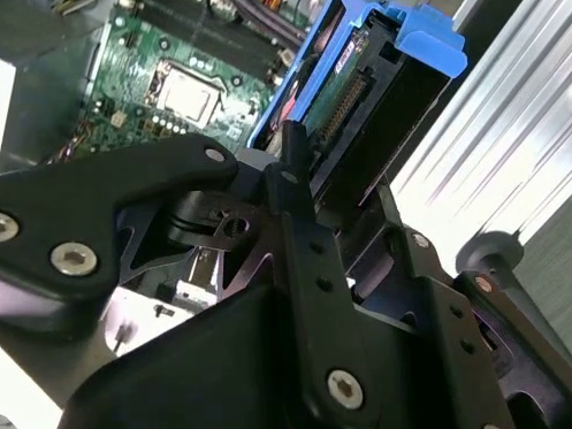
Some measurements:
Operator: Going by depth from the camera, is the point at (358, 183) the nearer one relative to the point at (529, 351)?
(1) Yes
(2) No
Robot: (2)
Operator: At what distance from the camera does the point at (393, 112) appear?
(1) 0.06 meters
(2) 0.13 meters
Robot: (2)
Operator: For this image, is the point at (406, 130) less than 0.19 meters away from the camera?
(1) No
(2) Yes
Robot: (2)
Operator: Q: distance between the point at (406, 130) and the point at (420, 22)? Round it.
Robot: 0.03 meters.
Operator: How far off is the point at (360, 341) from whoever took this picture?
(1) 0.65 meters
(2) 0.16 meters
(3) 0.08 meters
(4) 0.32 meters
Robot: (3)
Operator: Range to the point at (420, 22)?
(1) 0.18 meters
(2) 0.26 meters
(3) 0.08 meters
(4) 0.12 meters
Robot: (4)
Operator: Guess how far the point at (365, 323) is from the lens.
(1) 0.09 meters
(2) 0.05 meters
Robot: (1)
